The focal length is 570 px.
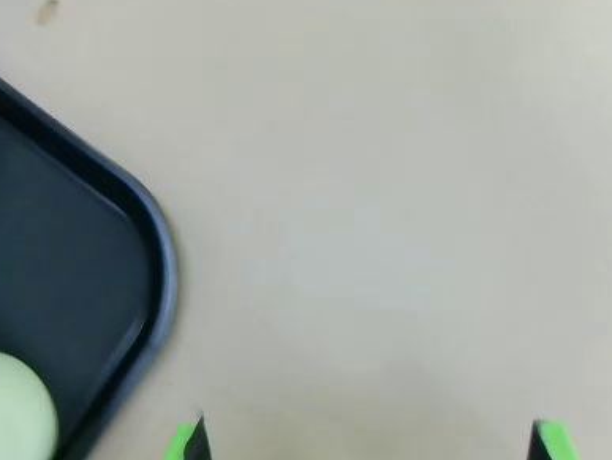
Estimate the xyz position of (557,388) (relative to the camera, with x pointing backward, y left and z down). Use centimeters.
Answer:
(-24.9, -12.1, 7.5)

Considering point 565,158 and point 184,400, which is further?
point 565,158

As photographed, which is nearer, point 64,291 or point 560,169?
point 64,291

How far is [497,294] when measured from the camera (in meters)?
0.256

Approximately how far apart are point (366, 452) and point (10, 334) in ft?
0.566

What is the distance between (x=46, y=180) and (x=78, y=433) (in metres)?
0.117

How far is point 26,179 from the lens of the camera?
0.252 m

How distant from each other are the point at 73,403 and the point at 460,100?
232 mm

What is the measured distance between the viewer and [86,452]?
0.227m

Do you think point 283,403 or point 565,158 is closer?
point 283,403

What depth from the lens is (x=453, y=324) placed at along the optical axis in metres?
0.252

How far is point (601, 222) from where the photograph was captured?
265mm

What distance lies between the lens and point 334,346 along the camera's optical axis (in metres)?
0.248

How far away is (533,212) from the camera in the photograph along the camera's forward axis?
26.4 centimetres

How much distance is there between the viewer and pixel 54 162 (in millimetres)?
254

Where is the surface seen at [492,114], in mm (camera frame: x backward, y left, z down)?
(-271, -92, -59)

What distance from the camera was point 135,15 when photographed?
10.69 inches

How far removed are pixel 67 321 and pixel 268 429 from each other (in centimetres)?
10.2

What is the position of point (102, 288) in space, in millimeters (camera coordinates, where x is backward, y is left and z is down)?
(-244, 91, 25)

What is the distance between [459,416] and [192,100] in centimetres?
19.3

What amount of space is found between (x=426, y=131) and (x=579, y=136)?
0.277ft
